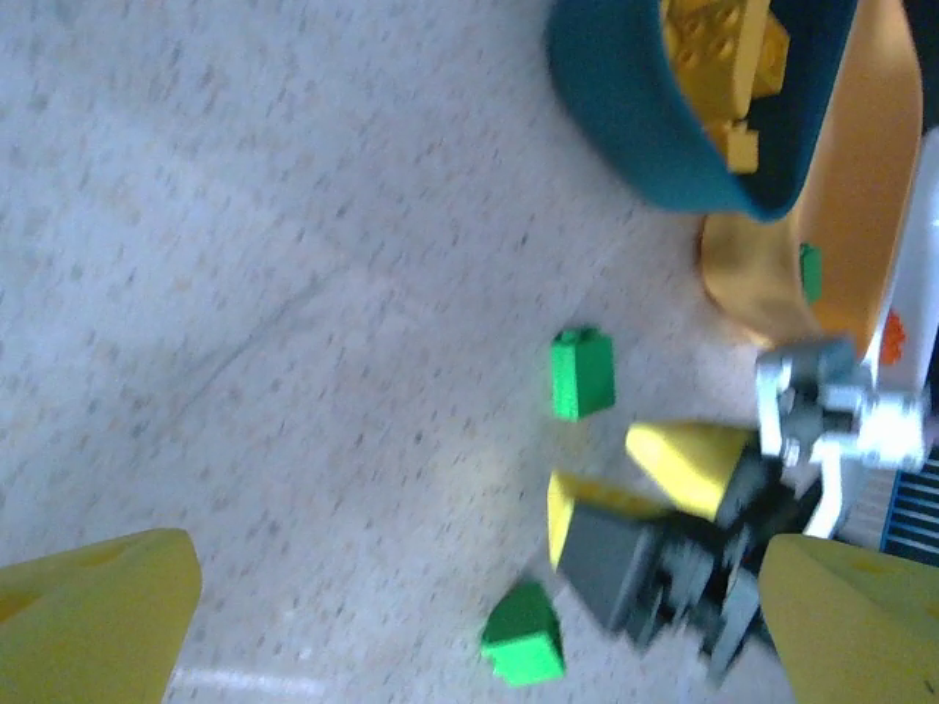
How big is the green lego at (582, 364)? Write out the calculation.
Actual span ≈ 4.4 cm
Edges: (581, 329), (584, 415)
Apparent span = √((584 − 581)² + (415 − 329)²) = 86 px
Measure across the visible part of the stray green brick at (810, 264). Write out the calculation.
Actual span ≈ 4.2 cm
Edges: (809, 243), (812, 302)
Apparent span = √((812 − 809)² + (302 − 243)²) = 59 px
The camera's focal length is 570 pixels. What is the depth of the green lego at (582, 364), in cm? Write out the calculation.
Depth = focal length × actual span / apparent span = 570 × 4.4 / 86 = 29.2 cm
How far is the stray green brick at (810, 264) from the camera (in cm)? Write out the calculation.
Depth = focal length × actual span / apparent span = 570 × 4.2 / 59 = 40.6 cm
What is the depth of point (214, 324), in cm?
18.7
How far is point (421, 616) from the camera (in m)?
0.251
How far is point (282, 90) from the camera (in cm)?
19.4
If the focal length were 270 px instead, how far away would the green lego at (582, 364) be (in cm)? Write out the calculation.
Depth = focal length × actual span / apparent span = 270 × 4.4 / 86 = 13.8 cm
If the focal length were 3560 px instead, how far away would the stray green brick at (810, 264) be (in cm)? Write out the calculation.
Depth = focal length × actual span / apparent span = 3560 × 4.2 / 59 = 253.4 cm
